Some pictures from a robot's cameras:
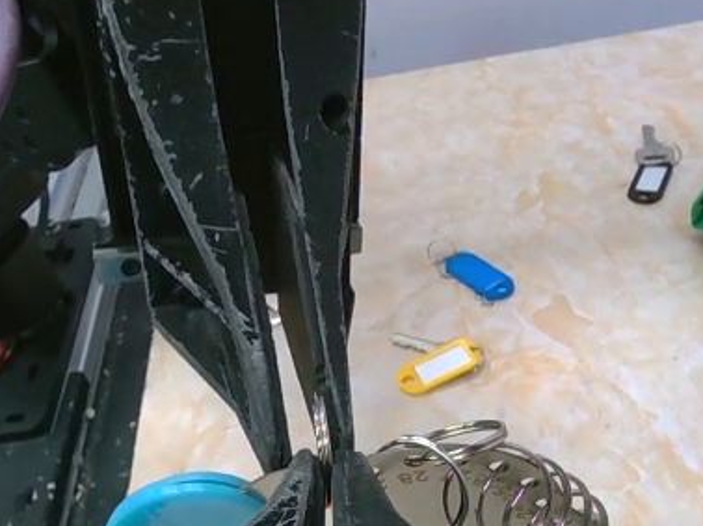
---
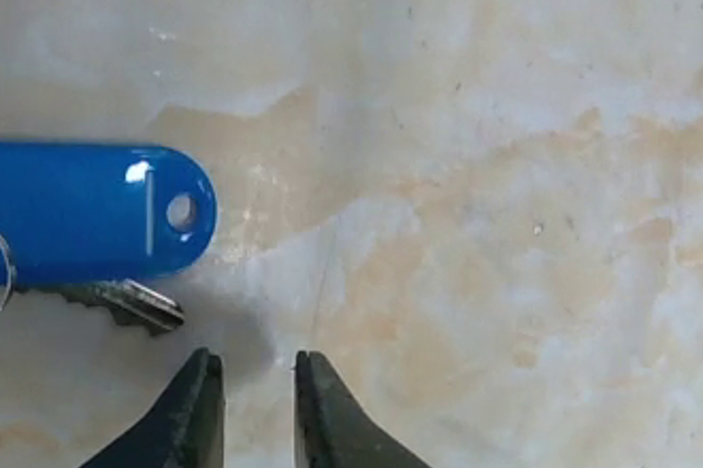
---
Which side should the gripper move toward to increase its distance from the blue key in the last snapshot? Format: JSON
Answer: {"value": "right"}
